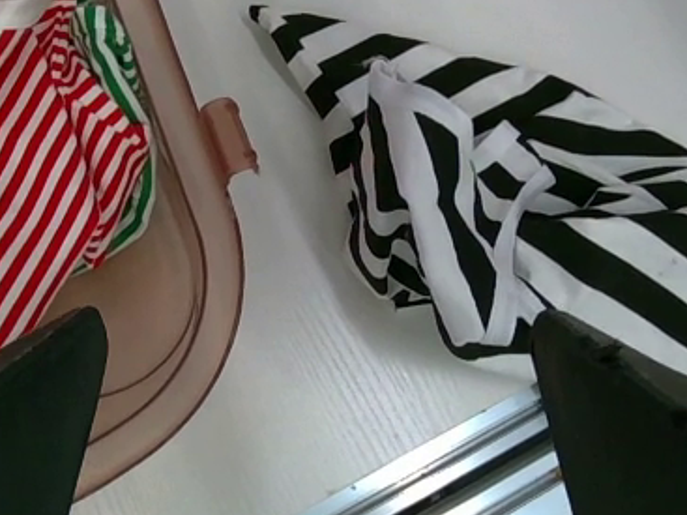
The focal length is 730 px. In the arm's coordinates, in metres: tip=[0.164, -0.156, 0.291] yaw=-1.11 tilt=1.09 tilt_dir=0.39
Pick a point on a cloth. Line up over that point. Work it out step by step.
Cloth: at (508, 199)
Going straight down, the gripper lands at: (261, 374)
Gap right in the image ≈ 0.125 m
Gap up in the image ≈ 0.091 m
Image right, in the arm's axes = (cos(yaw), sin(yaw)) = (cos(-1.11), sin(-1.11)) = (0.445, -0.896)
Image up, in the arm's axes = (-sin(yaw), cos(yaw)) = (0.896, 0.445)
Move = gap right * image right + gap up * image up = 0.125 * (0.445, -0.896) + 0.091 * (0.896, 0.445) = (0.137, -0.072) m
Target = tip + move = (0.164, -0.156) + (0.137, -0.072) = (0.301, -0.228) m
Distance to move = sqrt(0.137^2 + (-0.072)^2) = 0.155 m
Lined up to begin with (within 0.02 m)? 0.155 >= 0.02, so no
